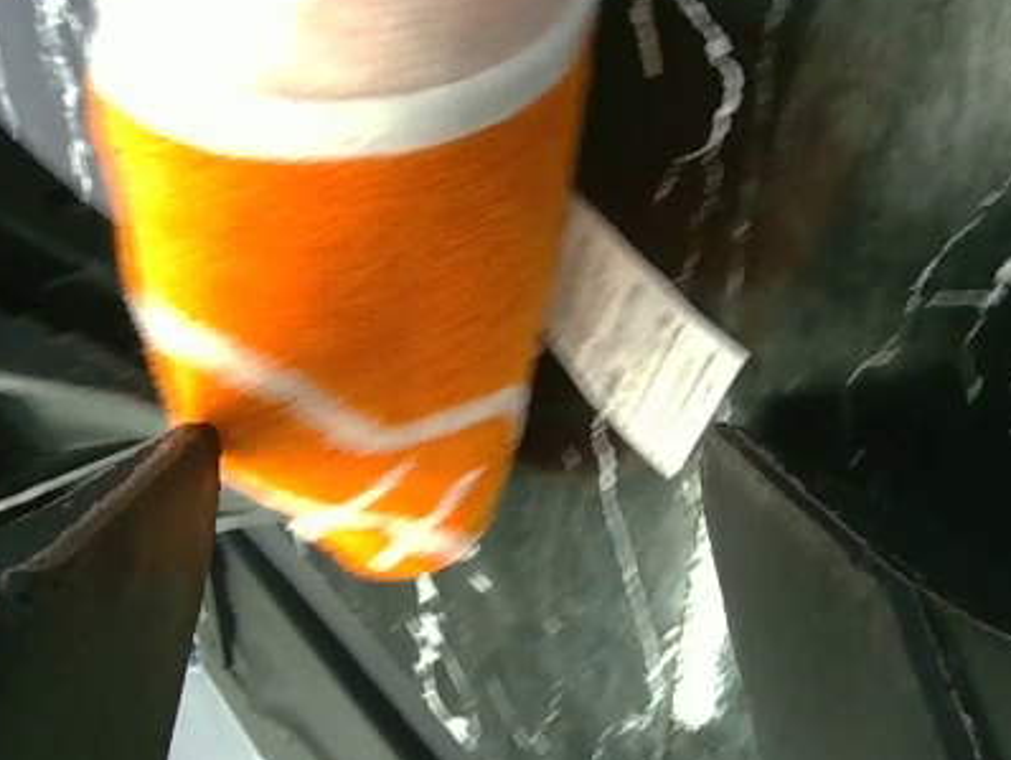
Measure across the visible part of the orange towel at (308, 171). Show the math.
Actual size ≈ 6.4 cm
Opposite edges: (111, 178), (573, 163)
Size in the image = √((573 − 111)² + (178 − 163)²) = 462 px
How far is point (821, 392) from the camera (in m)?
0.137
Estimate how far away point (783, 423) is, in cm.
14.4
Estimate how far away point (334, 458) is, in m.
0.156
